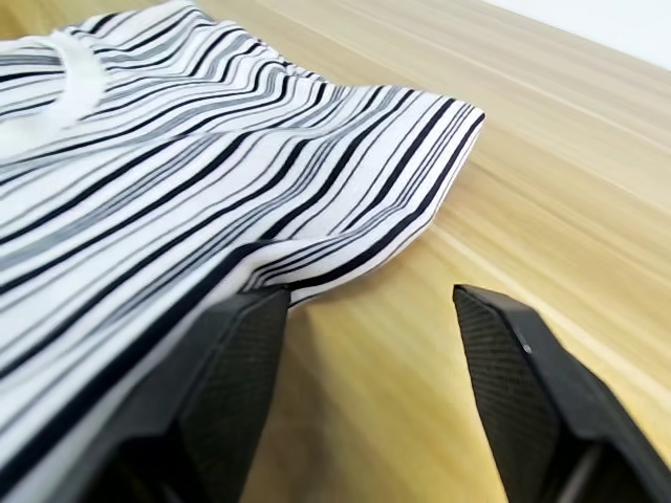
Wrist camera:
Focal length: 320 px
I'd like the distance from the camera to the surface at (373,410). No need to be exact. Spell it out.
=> Four inches.
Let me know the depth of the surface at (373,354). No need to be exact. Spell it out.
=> Four inches.
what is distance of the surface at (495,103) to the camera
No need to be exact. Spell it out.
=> Eight inches.
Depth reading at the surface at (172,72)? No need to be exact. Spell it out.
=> Eight inches.
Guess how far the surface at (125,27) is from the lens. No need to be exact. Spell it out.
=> Nine inches.
